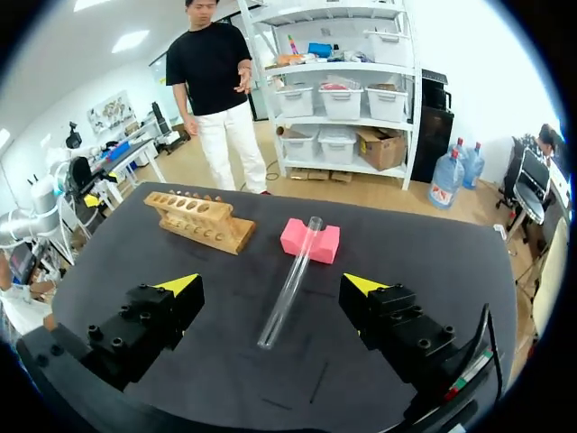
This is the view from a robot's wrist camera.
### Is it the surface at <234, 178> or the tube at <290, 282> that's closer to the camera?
the tube at <290, 282>

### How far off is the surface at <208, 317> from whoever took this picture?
233 millimetres

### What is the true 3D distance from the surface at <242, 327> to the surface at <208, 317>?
55 millimetres

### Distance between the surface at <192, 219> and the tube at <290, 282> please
242 millimetres

